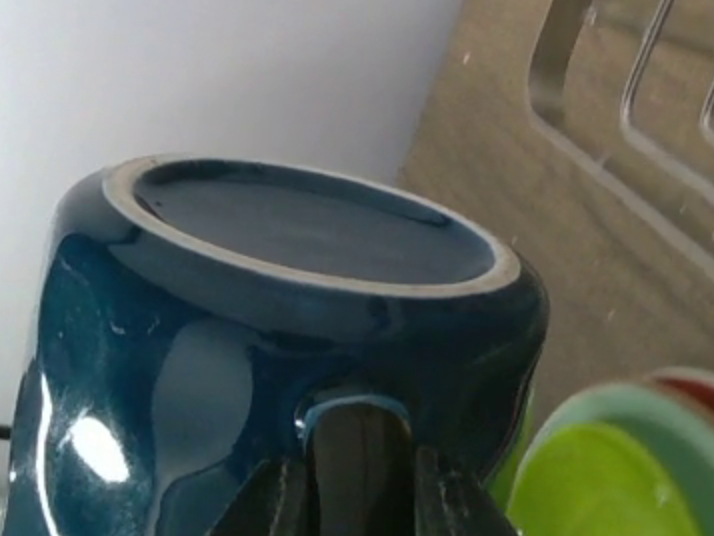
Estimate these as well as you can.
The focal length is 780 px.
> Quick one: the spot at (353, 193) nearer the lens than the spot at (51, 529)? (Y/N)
N
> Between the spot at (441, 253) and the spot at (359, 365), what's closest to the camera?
The spot at (359, 365)
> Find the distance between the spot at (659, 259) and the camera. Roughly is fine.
~353 millimetres
